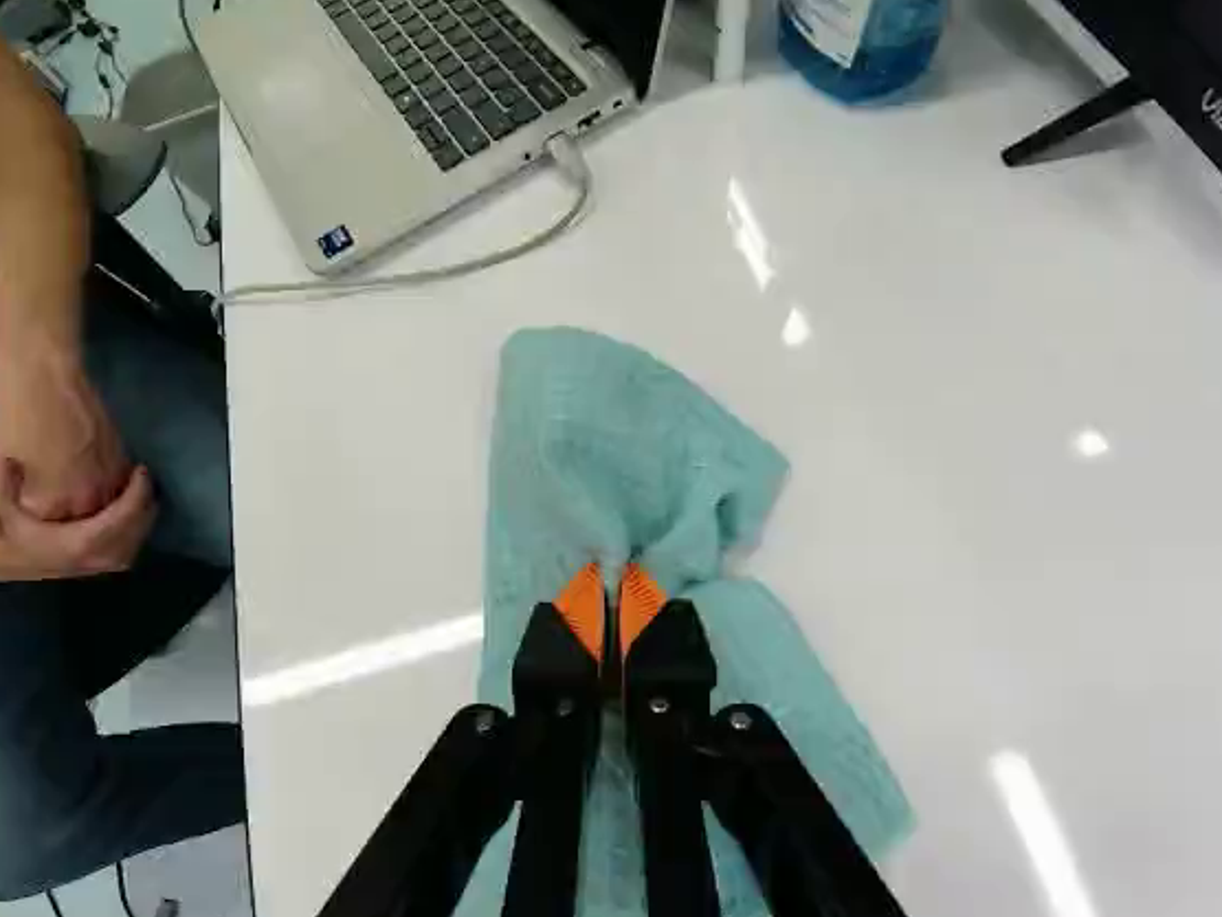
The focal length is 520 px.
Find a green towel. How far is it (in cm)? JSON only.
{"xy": [618, 462], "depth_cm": 19.3}
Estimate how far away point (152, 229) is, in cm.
148.9
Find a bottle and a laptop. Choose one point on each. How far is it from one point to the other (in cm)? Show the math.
Bottle: at (862, 7), depth ≈ 25.8 cm
Laptop: at (390, 78), depth ≈ 34.2 cm
Gap in the image plane ≈ 27.4 cm
Depth gap = 34.2 − 25.8 = 8.4 cm
Distance = √(gap in the image plane² + depth gap²) = √(27.4² + 8.4²) = 28.7 cm
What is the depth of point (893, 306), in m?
0.257
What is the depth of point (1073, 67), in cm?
29.5
